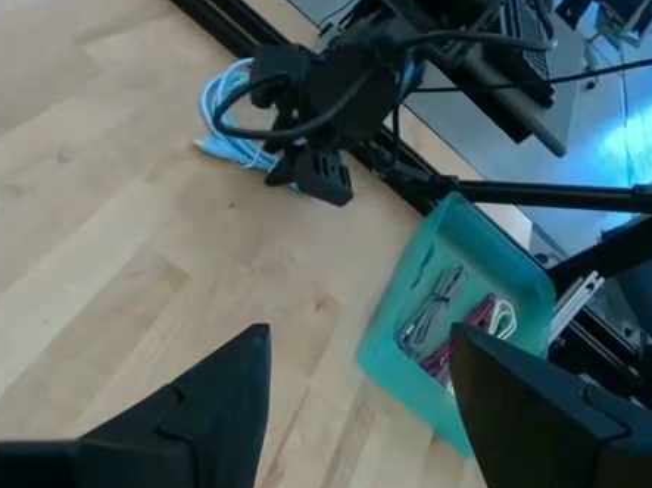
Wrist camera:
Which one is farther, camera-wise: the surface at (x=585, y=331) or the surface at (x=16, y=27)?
The surface at (x=585, y=331)
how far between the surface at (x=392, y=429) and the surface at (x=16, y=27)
516 millimetres
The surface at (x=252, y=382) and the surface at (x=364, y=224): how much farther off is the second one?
483 millimetres
